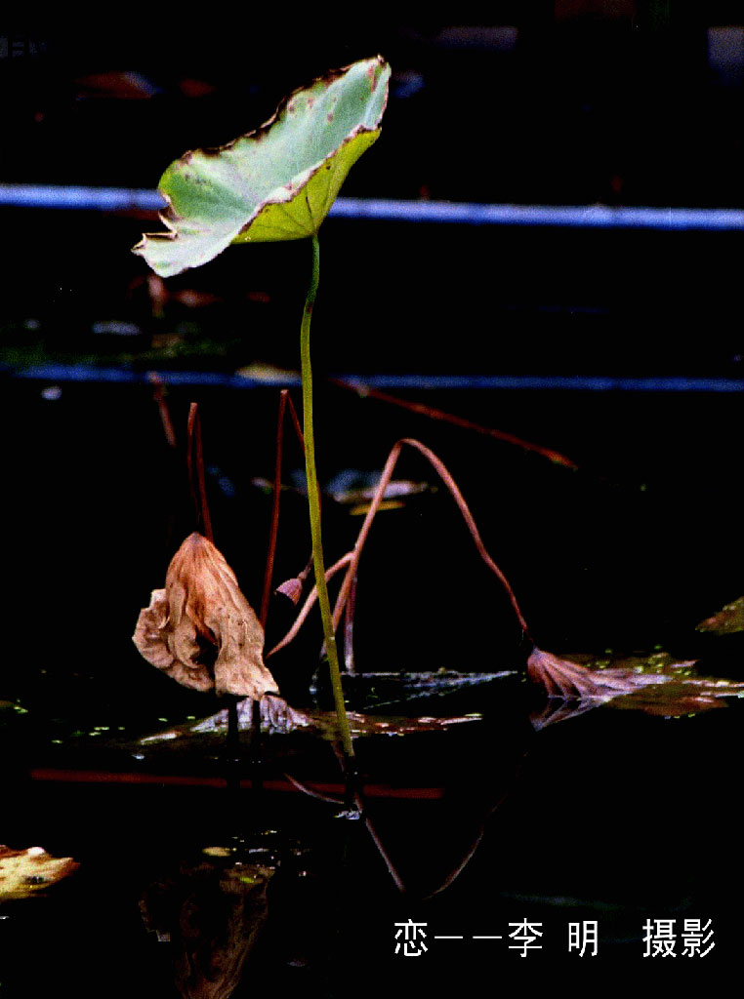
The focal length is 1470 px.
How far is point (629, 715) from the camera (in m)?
1.679
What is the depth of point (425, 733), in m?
1.612
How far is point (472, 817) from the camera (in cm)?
141.8
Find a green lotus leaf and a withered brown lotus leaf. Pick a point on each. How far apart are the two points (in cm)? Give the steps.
Green lotus leaf: pixel (270, 172), depth ≈ 150.1 cm
Withered brown lotus leaf: pixel (204, 626), depth ≈ 148.9 cm
Gap in the image plane ≈ 46.7 cm
Depth gap = 150.1 − 148.9 = 1.2 cm
Total distance = √(gap in the image plane² + depth gap²) = √(46.7² + 1.2²) = 46.7 cm
